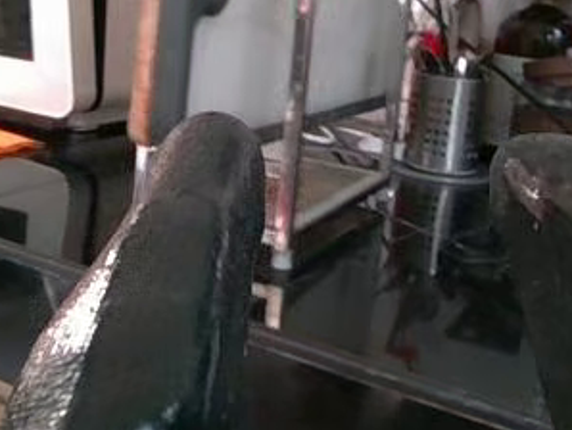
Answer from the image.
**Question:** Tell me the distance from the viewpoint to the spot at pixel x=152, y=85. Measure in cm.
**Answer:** About 40.9 centimetres.

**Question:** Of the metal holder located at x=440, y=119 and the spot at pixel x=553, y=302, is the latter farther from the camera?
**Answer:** No

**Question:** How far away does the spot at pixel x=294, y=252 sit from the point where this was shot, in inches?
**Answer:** It's 19.2 inches away.

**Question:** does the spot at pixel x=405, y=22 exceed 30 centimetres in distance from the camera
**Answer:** Yes

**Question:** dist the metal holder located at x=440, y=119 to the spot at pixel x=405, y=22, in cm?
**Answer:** Close to 10.0 centimetres.

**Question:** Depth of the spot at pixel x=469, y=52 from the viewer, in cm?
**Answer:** 74.9 centimetres, roughly.

